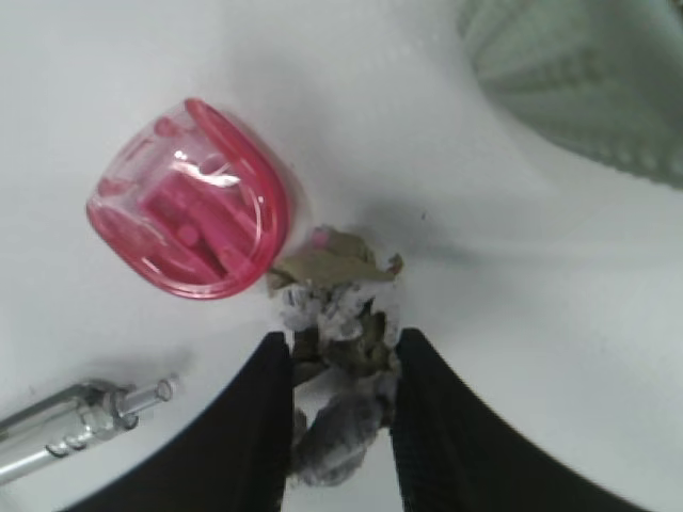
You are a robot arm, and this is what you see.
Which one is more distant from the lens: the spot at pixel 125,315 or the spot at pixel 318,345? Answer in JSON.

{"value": "spot at pixel 125,315"}

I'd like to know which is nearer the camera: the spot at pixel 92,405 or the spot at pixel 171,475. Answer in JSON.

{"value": "spot at pixel 171,475"}

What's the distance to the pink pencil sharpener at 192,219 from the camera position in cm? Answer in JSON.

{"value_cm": 11.4}

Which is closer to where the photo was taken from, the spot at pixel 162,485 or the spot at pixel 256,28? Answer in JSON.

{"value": "spot at pixel 162,485"}

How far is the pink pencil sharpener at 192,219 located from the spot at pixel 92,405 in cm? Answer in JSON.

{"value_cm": 5.7}

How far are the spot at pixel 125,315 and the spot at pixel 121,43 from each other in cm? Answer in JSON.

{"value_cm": 6.6}

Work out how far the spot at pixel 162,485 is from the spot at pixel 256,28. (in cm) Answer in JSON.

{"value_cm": 9.7}

